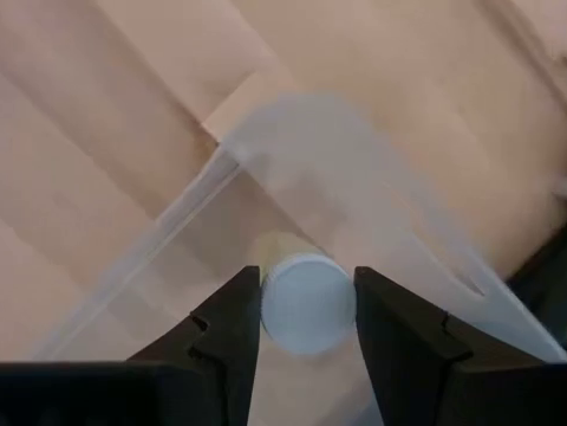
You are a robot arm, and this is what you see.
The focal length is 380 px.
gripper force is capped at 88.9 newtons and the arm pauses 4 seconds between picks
Question: Estimate how far from the lens the white-capped medicine bottle near x=306, y=304 is.
Answer: 9.8 cm or so.

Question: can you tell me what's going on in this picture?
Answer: a black two-fingered gripper is around a small round white-topped item, over a translucent whitish bin with a handle slot.

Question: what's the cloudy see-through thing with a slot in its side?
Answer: a translucent plastic bin

Question: how far away is the spot at pixel x=226, y=32 from the camera in this shot
Answer: About 16.8 cm.

Question: what is distance of the spot at pixel x=516, y=69 to the camera
Answer: Close to 18.6 cm.

Question: Which object lies further away from the lens, the spot at pixel x=330, y=324 or the spot at pixel x=11, y=128?
Answer: The spot at pixel x=11, y=128, by depth.

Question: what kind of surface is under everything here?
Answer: light wood-look planks

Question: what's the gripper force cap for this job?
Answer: the gripper force is capped at 88.9 newtons.

